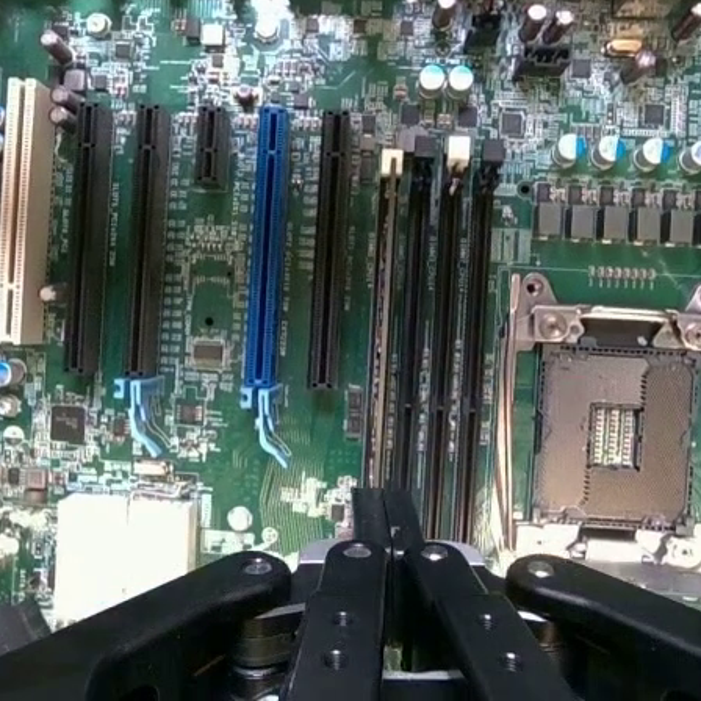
> If the robot grabbed at the view's centre and missed the motherboard at pixel (208,287), which way should the next attempt move, right or left?
left
> If you stood in front of the camera looking at it, would the motherboard at pixel (208,287) be on your left?
no
> To widen the gap between the ram at pixel (384,326) and the CPU socket at pixel (614,421), which way in the picture should the ram at pixel (384,326) be slid, right or left?
left
> From the viewpoint of someone standing in front of the camera but facing toward the lens, on which side, left or right, does the ram at pixel (384,326) sit relative to the CPU socket at pixel (614,421)?
right
